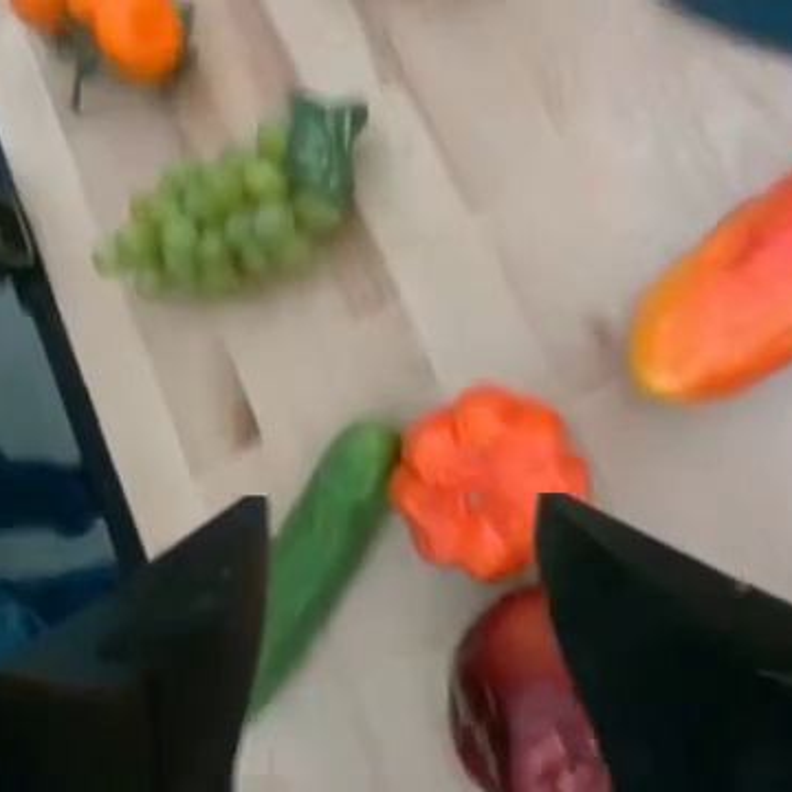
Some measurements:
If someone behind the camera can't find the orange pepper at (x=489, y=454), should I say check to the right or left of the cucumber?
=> right
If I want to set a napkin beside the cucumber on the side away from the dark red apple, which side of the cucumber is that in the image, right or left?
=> left
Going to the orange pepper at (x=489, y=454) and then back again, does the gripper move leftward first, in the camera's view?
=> no
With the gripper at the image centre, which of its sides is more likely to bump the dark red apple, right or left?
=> right
